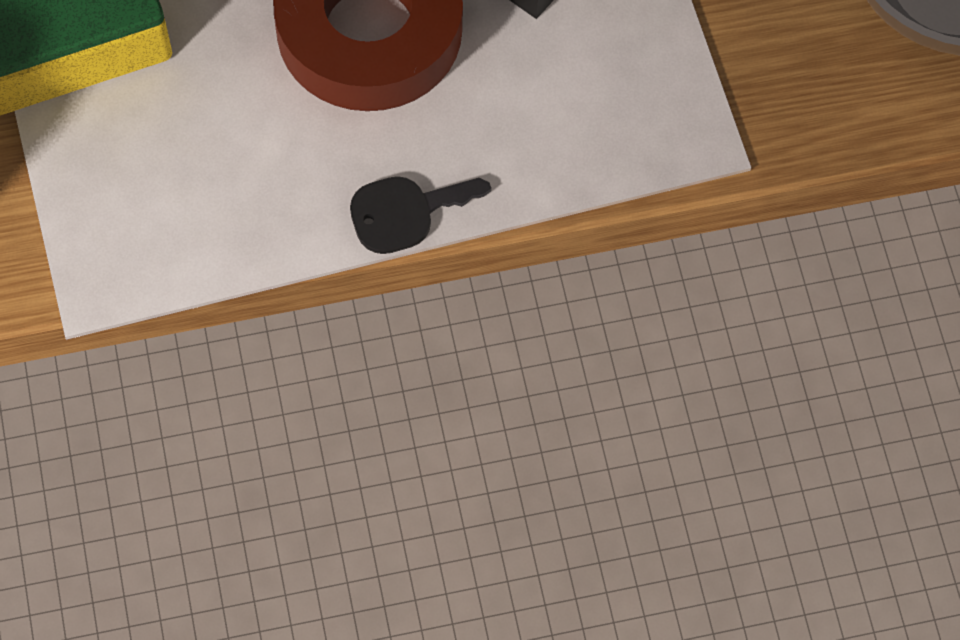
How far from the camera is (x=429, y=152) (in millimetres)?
807

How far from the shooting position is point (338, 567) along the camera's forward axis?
1535mm

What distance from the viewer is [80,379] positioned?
1584mm

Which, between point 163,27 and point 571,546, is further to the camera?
point 571,546

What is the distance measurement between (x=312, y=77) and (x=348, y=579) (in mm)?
778

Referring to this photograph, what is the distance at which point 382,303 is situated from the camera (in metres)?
1.610

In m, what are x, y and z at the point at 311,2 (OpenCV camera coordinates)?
(-0.061, -0.115, 0.808)

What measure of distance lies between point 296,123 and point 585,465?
0.788 m

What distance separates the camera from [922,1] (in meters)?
0.832

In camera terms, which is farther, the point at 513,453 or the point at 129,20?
the point at 513,453

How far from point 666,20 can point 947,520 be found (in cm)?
81.0

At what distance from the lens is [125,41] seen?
79.4 cm

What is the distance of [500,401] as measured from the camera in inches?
62.32

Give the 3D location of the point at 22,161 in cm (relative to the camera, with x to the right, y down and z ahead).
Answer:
(-16.5, -5.7, 80.6)

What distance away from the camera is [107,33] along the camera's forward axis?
78.6 cm

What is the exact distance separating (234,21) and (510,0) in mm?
102

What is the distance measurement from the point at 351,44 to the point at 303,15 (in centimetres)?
2.1

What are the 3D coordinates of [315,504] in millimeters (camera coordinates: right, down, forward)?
(-114, 128, 1552)

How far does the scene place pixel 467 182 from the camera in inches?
31.46

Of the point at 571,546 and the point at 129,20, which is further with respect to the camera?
the point at 571,546

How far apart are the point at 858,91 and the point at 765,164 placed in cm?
4.7
